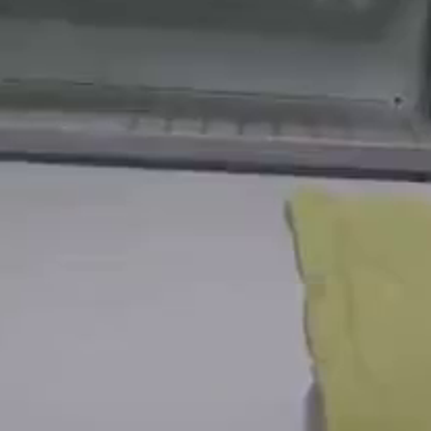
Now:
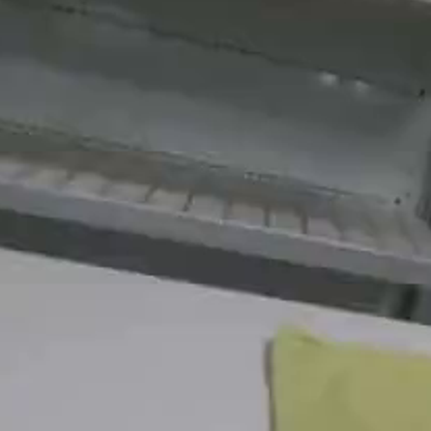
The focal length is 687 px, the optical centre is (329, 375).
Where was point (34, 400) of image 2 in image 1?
[127, 253]
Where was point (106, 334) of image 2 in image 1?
[166, 213]
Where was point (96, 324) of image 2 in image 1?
[157, 207]
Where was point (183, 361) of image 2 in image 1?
[228, 223]
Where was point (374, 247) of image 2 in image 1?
[378, 142]
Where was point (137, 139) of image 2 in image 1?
[150, 78]
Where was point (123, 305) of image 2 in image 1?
[174, 194]
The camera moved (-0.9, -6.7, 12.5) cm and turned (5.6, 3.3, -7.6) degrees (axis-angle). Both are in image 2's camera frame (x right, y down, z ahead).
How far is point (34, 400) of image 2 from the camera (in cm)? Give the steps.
Same point in image 1: (127, 253)
Lens distortion: small
With the camera's turn undone = (127, 253) rotated by (-5.6, -3.3, 7.6) degrees = (100, 291)
Parallax in y = 291 - 400 = -109 px
Pixels from centre = 291 - 375 = -84 px
Depth = (focal length * move down - pixels from centre * move ahead) / parallax = (687 * (-6.7) - (-84) * 12.5) / (-109) = (-4602.9 - (-1050)) / (-109) = -3552.9 / (-109) = 32.6 cm
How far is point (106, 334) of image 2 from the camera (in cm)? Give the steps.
Same point in image 1: (166, 213)
Lens distortion: small
With the camera's turn undone = (166, 213) rotated by (-5.6, -3.3, 7.6) degrees = (146, 258)
Parallax in y = 258 - 334 = -76 px
Pixels from centre = 258 - 375 = -117 px
Depth = (focal length * move down - pixels from centre * move ahead) / parallax = (687 * (-6.7) - (-117) * 12.5) / (-76) = (-4602.9 - (-1462.5)) / (-76) = -3140.4 / (-76) = 41.3 cm
